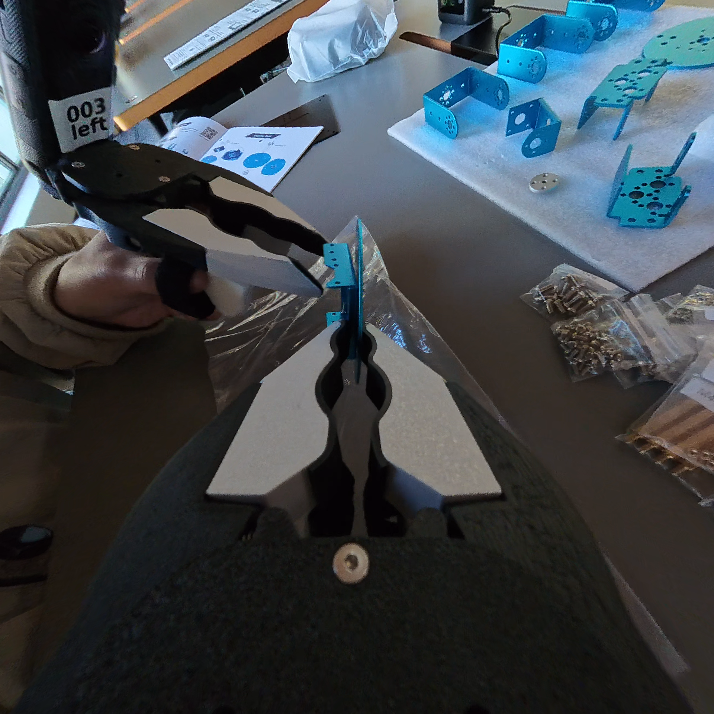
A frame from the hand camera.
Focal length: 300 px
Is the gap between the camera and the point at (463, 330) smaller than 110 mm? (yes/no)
No
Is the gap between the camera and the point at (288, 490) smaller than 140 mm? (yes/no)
Yes
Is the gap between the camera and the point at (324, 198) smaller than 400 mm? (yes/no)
Yes
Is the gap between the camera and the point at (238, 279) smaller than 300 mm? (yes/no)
Yes
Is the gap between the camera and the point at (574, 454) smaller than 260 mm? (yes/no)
Yes
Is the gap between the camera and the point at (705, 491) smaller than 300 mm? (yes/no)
Yes
